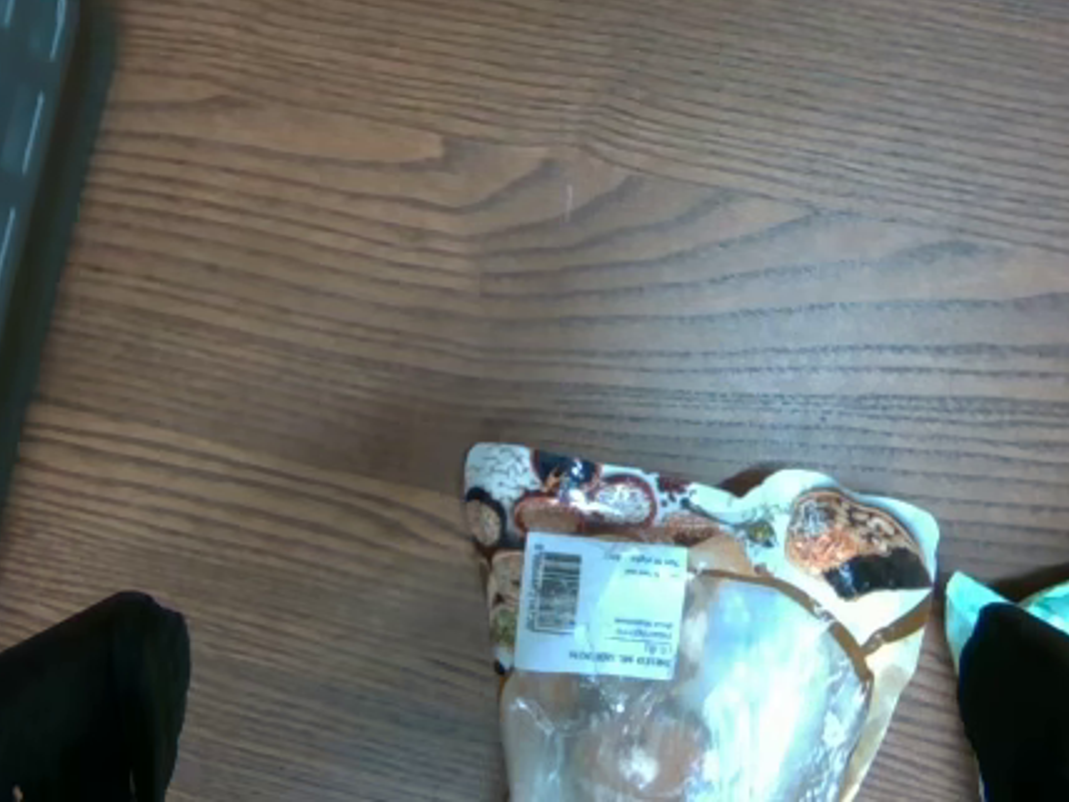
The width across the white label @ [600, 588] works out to 48mm.
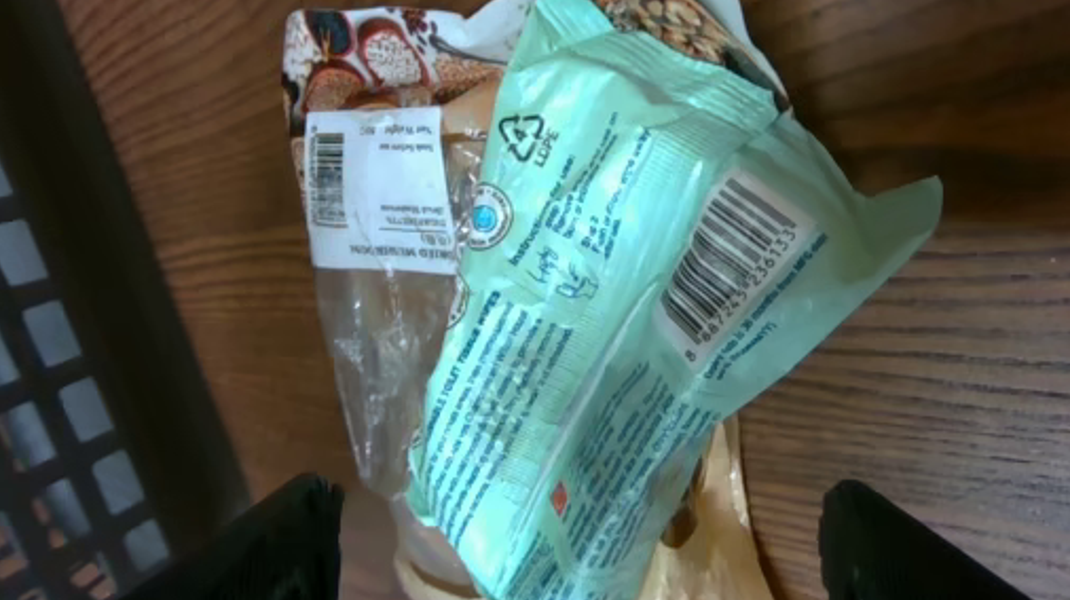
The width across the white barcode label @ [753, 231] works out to 14mm.
